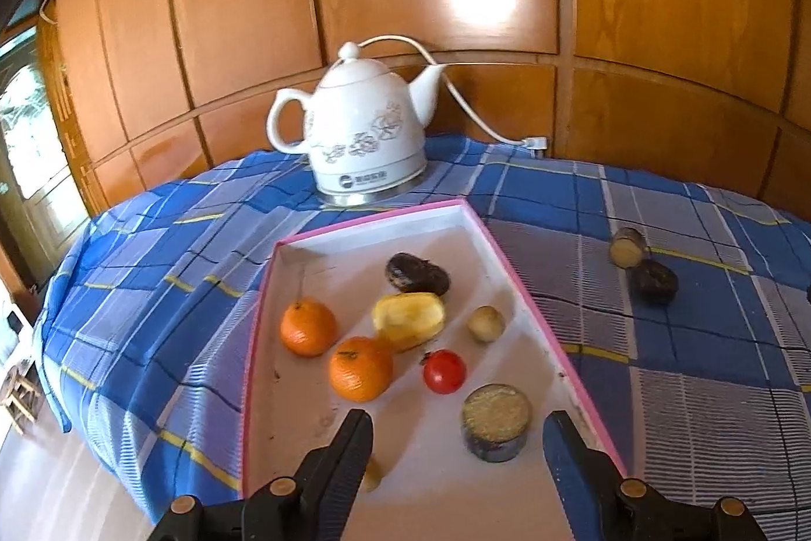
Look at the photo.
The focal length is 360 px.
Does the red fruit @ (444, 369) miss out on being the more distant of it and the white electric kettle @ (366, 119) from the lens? yes
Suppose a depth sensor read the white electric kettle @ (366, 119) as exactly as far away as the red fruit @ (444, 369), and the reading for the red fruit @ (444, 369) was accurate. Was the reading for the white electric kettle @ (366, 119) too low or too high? too low
